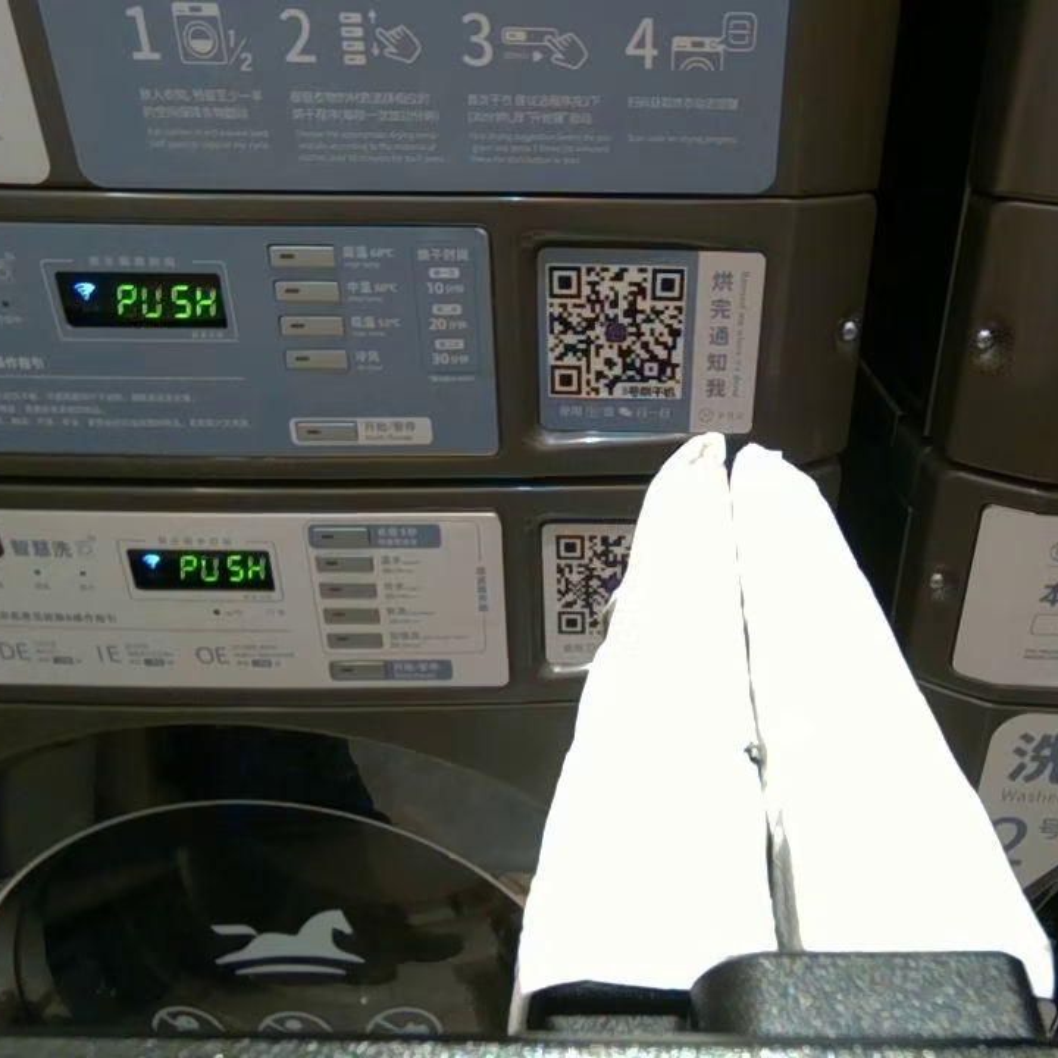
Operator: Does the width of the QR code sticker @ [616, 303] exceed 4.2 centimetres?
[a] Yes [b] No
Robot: a
